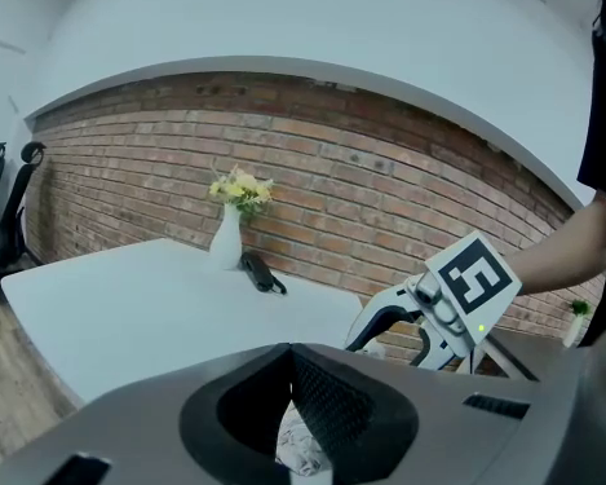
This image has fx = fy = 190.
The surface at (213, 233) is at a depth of 68.8 cm.
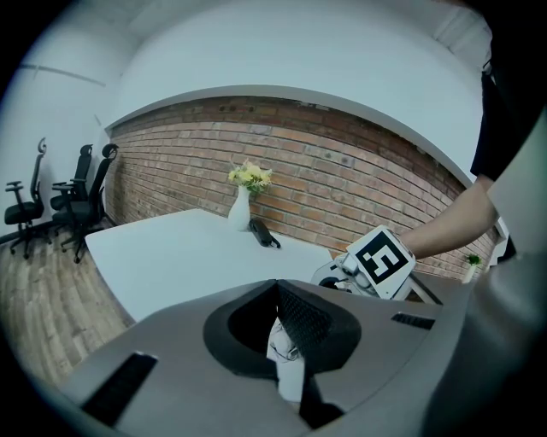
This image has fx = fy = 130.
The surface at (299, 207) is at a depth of 63.2 cm.
